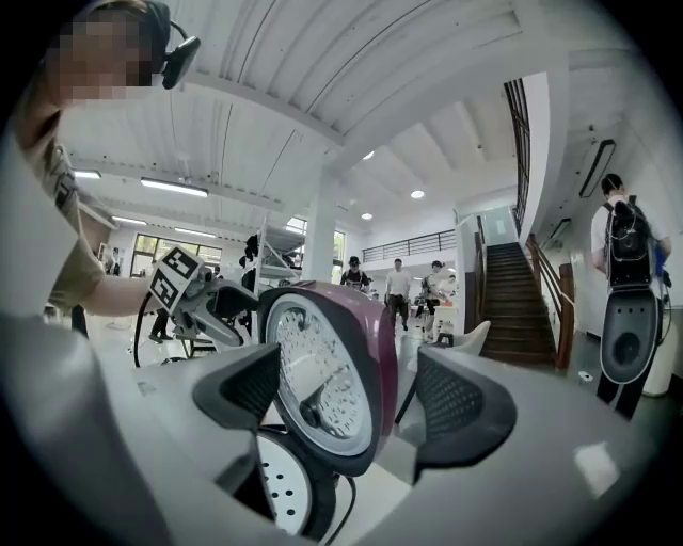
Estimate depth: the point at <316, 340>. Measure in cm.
about 17.4cm
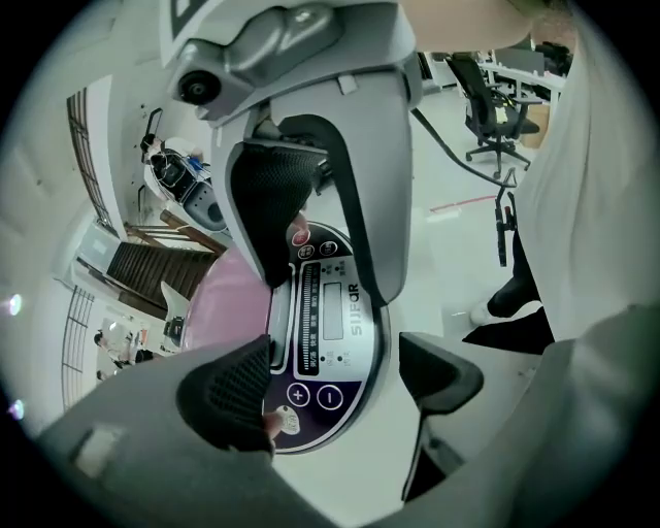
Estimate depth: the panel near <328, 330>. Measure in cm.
about 9.6cm
